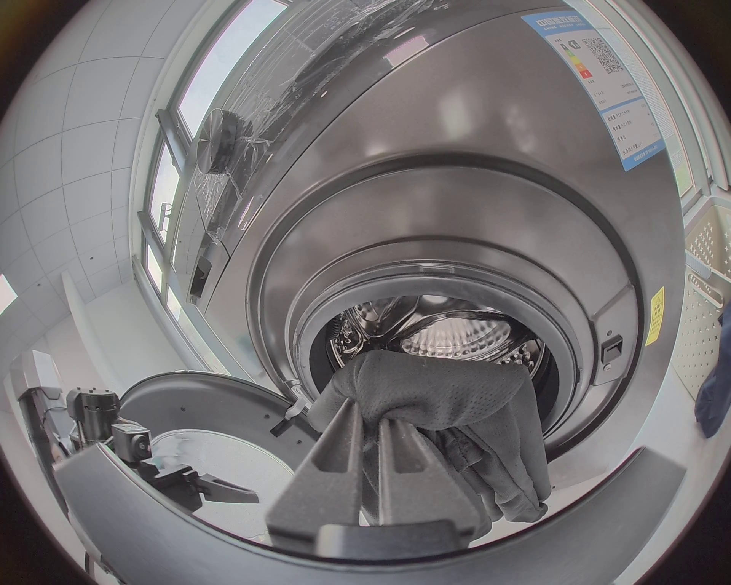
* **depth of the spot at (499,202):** 95 millimetres
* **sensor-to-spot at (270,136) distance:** 109 millimetres
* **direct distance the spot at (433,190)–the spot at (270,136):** 119 millimetres
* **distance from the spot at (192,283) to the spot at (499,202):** 372 millimetres
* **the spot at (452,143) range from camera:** 86 millimetres
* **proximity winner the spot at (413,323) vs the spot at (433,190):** the spot at (433,190)
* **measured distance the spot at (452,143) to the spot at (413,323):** 446 millimetres
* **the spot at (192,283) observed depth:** 242 millimetres
